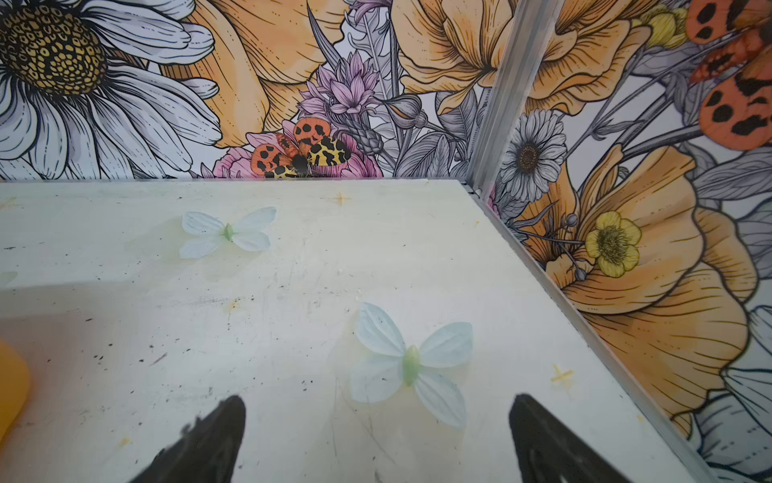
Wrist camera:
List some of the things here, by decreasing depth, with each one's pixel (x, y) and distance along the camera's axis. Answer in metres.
1. pale green butterfly: [247, 233]; 0.306 m
2. pale green butterfly: [394, 365]; 0.213 m

